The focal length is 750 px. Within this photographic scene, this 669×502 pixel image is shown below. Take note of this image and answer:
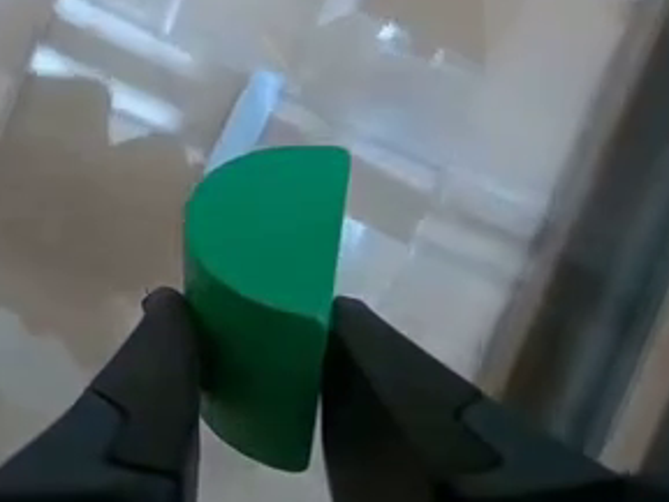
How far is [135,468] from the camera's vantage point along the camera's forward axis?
0.060 m

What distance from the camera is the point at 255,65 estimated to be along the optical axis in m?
0.186

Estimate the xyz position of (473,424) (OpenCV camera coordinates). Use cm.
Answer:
(1.2, 1.6, 7.2)

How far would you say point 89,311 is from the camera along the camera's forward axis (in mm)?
180

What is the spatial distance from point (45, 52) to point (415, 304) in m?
0.118

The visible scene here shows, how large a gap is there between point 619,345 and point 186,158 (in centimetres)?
12.8

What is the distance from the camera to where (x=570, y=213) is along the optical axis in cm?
22.7

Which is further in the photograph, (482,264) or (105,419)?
(482,264)

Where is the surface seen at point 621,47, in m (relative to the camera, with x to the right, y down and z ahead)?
(0.079, -0.058, 0.225)

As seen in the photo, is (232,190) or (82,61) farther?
(82,61)

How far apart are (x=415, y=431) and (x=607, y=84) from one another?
7.09 inches

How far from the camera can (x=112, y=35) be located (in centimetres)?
17.1

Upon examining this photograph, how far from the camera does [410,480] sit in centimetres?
7.1

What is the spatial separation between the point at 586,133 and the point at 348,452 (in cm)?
16.3

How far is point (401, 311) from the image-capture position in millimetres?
212

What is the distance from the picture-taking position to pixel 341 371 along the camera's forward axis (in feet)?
0.289

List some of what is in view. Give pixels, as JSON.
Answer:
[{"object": "clear plastic bin", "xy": [137, 123]}]

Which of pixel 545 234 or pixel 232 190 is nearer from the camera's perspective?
pixel 232 190
